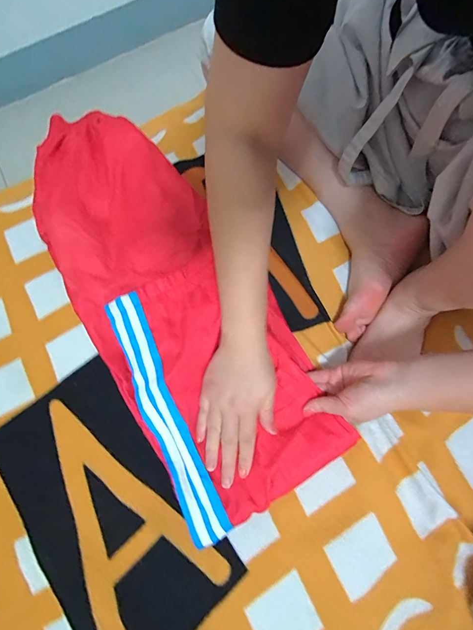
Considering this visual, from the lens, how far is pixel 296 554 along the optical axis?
1.115 feet

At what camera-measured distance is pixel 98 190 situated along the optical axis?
0.429m

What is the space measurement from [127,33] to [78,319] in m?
1.334

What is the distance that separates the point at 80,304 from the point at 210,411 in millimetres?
220

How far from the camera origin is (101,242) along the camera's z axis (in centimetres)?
41.0

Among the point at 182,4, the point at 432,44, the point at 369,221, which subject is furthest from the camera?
the point at 182,4

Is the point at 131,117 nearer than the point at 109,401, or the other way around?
the point at 109,401

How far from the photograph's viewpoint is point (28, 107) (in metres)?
1.176

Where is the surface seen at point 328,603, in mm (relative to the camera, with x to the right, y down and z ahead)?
(98, 306, 323)

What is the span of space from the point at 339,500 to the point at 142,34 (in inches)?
64.31

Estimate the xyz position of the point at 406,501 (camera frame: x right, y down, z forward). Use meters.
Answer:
(0.195, 0.214, 0.350)

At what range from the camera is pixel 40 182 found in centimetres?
43.0

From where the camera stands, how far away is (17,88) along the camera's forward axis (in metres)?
1.120

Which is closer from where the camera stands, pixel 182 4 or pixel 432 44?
pixel 432 44

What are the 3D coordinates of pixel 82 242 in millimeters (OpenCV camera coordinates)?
(-203, -96, 409)

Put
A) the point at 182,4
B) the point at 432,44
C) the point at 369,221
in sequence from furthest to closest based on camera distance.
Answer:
the point at 182,4
the point at 369,221
the point at 432,44

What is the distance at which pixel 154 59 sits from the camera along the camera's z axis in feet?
4.238

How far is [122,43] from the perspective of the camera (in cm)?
120.0

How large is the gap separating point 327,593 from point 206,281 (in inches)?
14.71

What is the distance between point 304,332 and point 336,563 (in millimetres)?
263

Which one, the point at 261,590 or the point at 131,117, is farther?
the point at 131,117

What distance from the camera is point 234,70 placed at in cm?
26.3

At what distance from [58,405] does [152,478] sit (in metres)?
0.150
